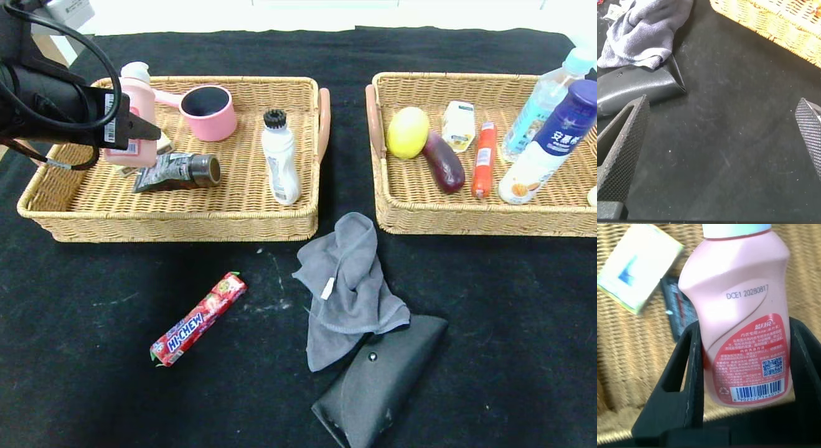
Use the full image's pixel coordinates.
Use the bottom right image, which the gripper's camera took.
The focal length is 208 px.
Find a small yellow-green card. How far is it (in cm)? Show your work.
Pixel: (638, 265)
Edges: (614, 299), (662, 230)
Apparent size = sqrt((662 - 614)^2 + (299 - 230)^2) = 84 px
True size ≈ 9.6 cm
Depth = focal length * true size / apparent size = 208 * 9.6 / 84 = 23.8 cm
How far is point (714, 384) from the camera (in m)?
0.109
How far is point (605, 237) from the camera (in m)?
0.257
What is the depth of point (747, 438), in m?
0.259
